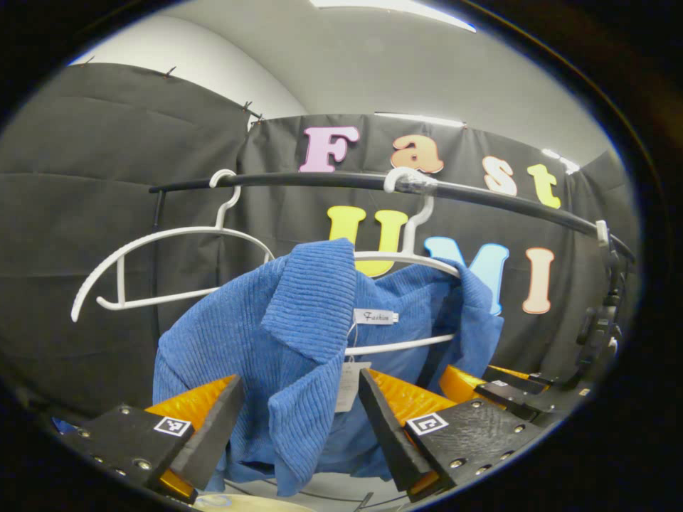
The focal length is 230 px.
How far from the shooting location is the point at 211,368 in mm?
129

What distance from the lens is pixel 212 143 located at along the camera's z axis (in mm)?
973

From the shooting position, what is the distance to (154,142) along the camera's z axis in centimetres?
64.3

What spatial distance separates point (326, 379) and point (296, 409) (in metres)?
0.028

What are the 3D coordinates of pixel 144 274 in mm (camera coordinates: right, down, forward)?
(-810, 88, 675)

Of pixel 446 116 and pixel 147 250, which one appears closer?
pixel 147 250

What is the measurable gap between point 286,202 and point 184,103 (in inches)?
35.56

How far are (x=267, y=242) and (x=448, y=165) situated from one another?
98.4cm

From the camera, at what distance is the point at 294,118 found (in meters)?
1.119

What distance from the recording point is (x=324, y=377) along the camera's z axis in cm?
11.7

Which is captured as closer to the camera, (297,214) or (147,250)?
(147,250)

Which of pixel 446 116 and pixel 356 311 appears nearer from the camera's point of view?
pixel 356 311

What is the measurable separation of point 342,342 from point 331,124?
4.190 feet

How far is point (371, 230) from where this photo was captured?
99.0 centimetres

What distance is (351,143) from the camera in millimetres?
1030

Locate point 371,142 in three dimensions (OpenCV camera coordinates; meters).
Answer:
(0.172, -0.634, 0.995)

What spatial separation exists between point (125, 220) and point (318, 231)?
0.871 meters

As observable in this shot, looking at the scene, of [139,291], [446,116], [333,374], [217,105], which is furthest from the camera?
[446,116]

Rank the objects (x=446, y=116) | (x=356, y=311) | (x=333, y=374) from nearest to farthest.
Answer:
(x=333, y=374)
(x=356, y=311)
(x=446, y=116)

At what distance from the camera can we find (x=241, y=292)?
0.470ft

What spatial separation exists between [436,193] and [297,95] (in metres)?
3.620

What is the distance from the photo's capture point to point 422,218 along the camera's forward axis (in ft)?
0.706

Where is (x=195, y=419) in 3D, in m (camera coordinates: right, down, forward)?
(-0.065, 0.091, 0.064)
